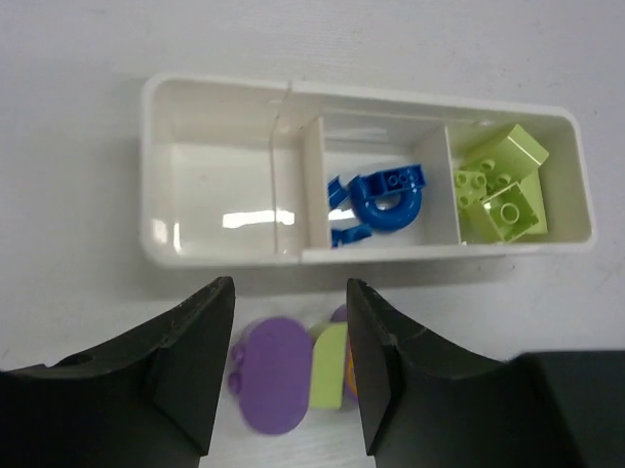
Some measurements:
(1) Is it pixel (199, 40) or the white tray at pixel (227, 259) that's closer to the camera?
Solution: The white tray at pixel (227, 259)
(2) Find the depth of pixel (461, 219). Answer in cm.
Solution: 27.9 cm
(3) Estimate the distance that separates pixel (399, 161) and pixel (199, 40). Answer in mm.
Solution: 162 mm
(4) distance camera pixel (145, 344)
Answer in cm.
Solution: 8.4 cm
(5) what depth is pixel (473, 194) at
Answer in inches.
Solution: 11.1 in
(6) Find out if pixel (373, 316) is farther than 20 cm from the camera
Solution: No
